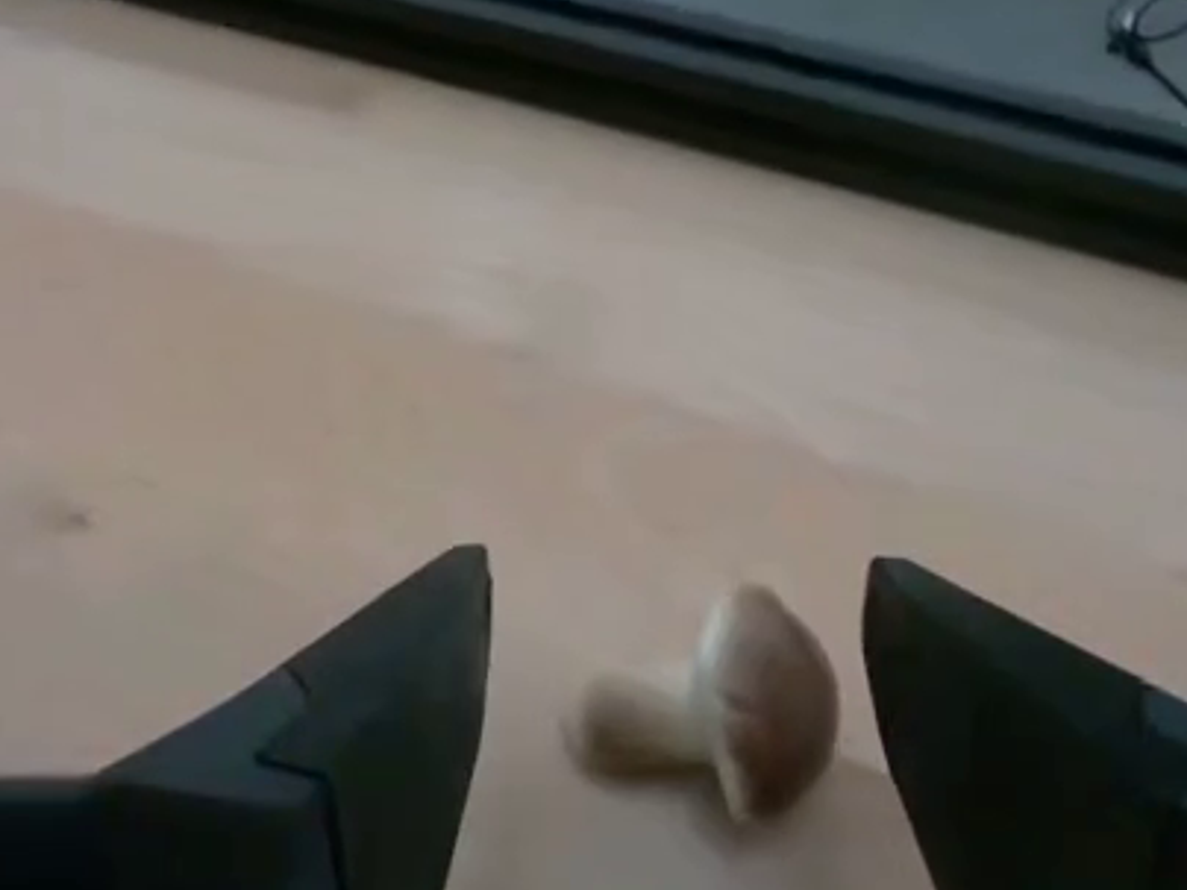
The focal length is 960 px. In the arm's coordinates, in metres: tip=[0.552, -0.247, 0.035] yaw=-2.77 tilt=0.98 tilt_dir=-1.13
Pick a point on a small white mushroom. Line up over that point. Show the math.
Small white mushroom: pixel (733, 715)
Spot straight below the gripper: (697, 678)
Gap right in the picture ≈ 0.005 m
Gap up in the picture ≈ -0.006 m
Picture right, in the arm's axes = (cos(yaw), sin(yaw)) = (cos(-2.77), sin(-2.77)) = (-0.932, -0.363)
Picture up, in the arm's axes = (-sin(yaw), cos(yaw)) = (0.363, -0.932)
Move = gap right × picture right + gap up × picture up = 0.005 × (-0.932, -0.363) + (-0.006) × (0.363, -0.932) = (-0.007, 0.004) m
Goal = tip + move = (0.552, -0.247) + (-0.007, 0.004) = (0.545, -0.243) m
Length of the move = √((-0.007)² + 0.004²) = 0.008 m
Lined up to begin with (within 0.02 m)? 0.008 < 0.02, so yes
